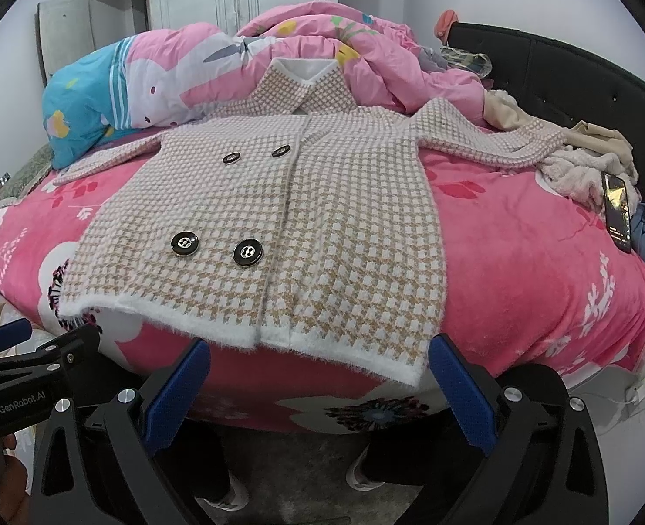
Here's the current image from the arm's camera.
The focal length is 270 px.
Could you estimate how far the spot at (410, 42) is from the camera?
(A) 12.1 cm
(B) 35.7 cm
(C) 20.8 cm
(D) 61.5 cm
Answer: (D)
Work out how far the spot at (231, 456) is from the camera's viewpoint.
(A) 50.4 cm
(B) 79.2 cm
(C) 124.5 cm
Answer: (A)
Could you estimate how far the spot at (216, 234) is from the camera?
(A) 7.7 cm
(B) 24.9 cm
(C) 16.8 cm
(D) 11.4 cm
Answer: (B)
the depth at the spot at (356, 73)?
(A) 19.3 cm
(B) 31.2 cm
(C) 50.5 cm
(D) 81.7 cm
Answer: (C)
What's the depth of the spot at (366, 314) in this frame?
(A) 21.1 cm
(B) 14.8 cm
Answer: (A)
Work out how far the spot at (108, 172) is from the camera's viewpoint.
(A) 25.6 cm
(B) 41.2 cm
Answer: (B)
